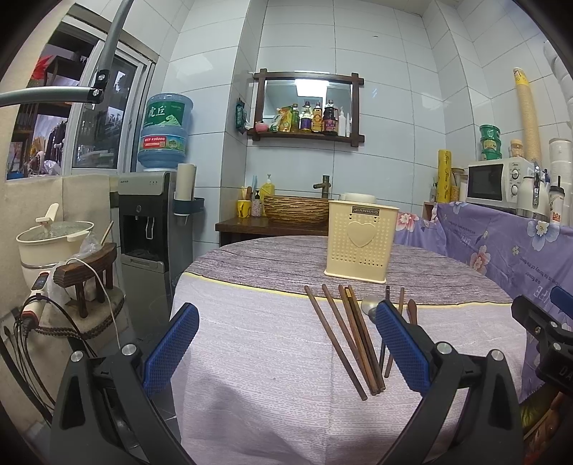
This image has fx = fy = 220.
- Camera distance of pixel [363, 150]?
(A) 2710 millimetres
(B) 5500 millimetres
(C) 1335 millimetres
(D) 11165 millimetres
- (C) 1335 millimetres
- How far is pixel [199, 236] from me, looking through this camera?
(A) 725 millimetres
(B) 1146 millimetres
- (B) 1146 millimetres
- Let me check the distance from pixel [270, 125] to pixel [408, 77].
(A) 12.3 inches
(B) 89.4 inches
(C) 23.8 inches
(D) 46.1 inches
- (D) 46.1 inches
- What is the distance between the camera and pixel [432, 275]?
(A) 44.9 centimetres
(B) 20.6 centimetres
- (A) 44.9 centimetres
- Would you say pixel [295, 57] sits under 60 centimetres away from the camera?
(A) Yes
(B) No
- (B) No
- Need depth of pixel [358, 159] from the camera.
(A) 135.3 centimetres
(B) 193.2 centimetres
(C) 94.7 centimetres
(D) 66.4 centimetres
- (A) 135.3 centimetres
